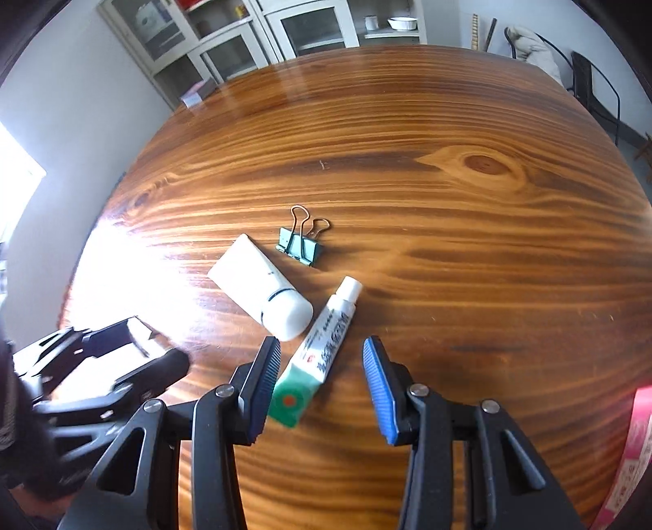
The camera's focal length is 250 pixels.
(1) Is the small white-and-green tube at column 322, row 346 under 0.9 cm across? Answer yes or no.
Solution: No.
(2) Picture-wise, does getting the small white-and-green tube at column 322, row 346 to the teal binder clip at column 302, row 245 require moving it down or up?
Solution: Up.
